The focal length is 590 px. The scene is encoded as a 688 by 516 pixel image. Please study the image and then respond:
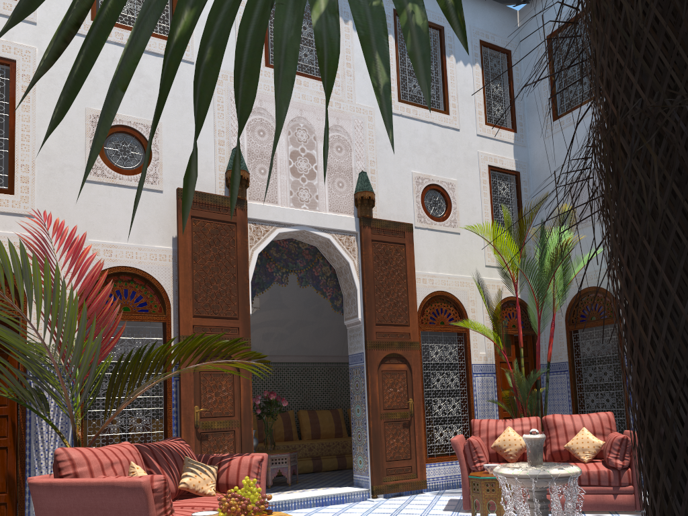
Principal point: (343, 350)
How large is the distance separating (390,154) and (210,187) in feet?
6.09

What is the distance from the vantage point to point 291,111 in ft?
16.9

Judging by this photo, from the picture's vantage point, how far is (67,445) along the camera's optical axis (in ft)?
10.4

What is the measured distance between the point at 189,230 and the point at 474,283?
2.92m

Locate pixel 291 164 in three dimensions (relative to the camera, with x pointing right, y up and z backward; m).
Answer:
(-0.46, 1.61, -5.10)

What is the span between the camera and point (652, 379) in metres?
0.48

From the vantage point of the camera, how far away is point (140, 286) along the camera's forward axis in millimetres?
4389

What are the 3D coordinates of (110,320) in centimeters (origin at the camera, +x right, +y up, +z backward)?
(-135, 18, -340)

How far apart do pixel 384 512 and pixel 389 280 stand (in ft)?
6.90

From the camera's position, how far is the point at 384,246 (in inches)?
213

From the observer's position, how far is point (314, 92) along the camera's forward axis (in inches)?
208

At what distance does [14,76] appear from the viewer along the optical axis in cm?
410

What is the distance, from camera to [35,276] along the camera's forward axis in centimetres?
274

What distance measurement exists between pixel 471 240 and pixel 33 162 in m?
3.98

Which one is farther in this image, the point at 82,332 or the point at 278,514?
the point at 82,332

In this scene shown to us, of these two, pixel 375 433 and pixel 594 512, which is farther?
pixel 375 433

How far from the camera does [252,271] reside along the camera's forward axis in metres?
4.81

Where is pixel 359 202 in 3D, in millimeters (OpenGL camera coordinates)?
(143, 1341, -5316)

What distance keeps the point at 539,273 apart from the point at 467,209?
1373 millimetres

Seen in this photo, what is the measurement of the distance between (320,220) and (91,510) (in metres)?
3.30

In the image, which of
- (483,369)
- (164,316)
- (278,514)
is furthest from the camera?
(483,369)

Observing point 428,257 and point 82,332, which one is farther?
point 428,257

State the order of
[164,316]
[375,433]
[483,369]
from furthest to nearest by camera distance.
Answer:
[483,369], [375,433], [164,316]
